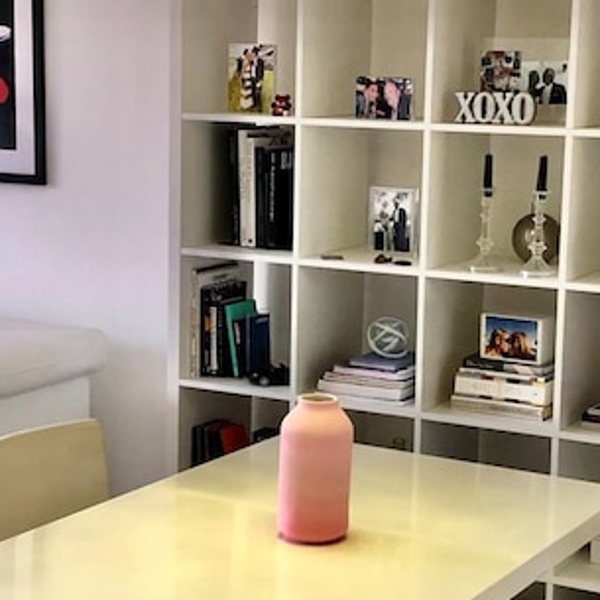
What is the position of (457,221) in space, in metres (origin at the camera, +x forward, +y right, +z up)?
(3.76, 0.39, 0.20)

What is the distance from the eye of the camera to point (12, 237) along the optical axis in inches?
183

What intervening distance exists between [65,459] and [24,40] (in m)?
1.75

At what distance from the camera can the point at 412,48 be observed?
3958 mm

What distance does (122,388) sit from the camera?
4.48m

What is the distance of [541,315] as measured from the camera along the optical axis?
387 centimetres

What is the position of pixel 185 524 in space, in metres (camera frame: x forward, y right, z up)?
(2.78, -0.21, -0.41)

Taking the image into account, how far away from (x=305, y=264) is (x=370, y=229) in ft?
1.03

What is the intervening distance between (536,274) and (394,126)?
1.60ft

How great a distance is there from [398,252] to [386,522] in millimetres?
1196

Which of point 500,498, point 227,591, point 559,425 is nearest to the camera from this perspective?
point 227,591

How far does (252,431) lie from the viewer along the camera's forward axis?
4172mm

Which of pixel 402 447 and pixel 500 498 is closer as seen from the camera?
pixel 500 498

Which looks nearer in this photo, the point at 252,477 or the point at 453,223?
the point at 252,477

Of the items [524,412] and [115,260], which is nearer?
[524,412]

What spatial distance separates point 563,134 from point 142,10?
146 centimetres

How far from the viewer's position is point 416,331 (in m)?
4.01

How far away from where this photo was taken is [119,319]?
447cm

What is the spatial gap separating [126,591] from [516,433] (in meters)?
1.61

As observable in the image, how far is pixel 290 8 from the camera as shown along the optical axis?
4.06 m

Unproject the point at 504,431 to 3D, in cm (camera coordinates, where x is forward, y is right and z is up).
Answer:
(378, 51, -33)

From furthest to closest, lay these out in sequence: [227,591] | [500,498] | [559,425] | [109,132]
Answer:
[109,132] > [559,425] > [500,498] > [227,591]

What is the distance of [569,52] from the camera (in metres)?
3.64
